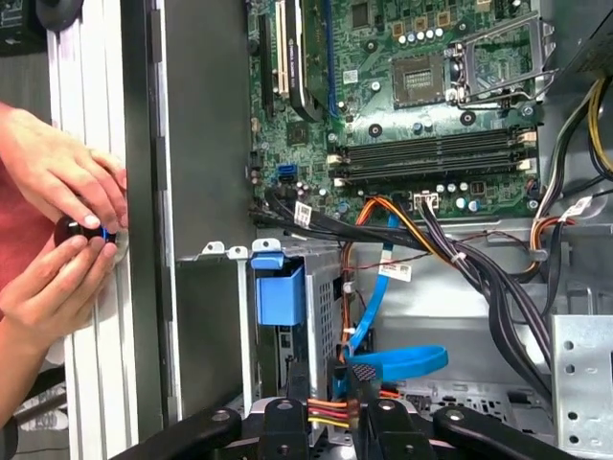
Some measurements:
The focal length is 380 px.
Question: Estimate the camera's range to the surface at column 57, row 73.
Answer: 19.2 in

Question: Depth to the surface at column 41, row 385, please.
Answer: 30.9 in

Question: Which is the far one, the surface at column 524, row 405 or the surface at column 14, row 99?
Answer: the surface at column 14, row 99

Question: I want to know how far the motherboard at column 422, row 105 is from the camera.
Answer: 12.6 in

